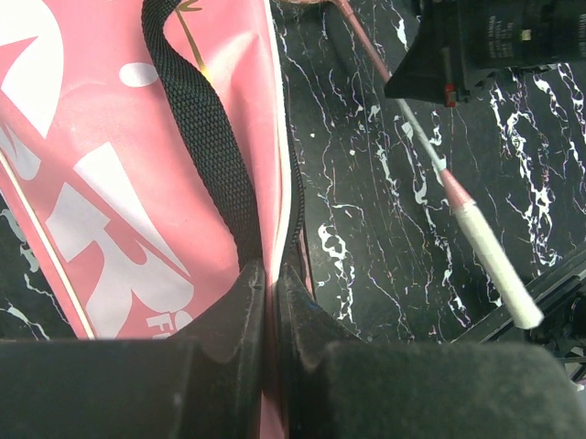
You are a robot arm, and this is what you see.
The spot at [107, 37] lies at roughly 18.6 centimeters from the camera.
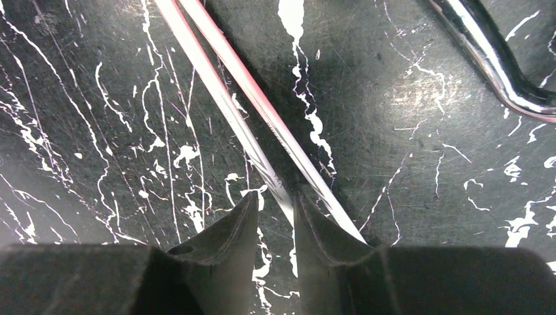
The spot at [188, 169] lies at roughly 17.4 centimeters from the camera.
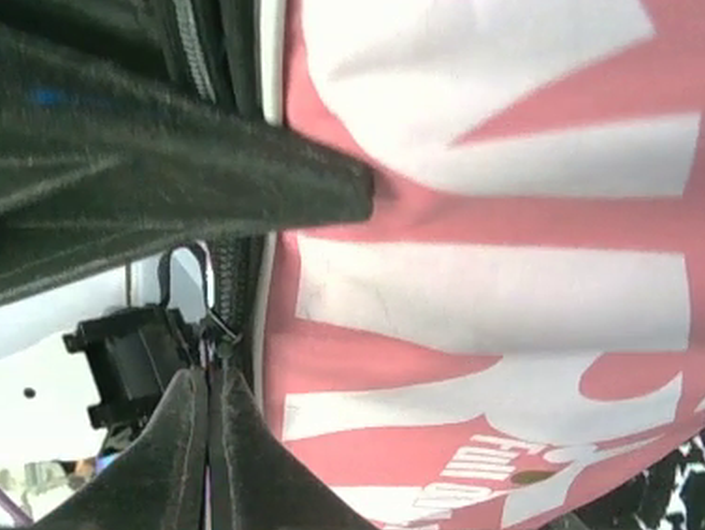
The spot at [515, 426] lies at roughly 18.8 centimeters from the camera.
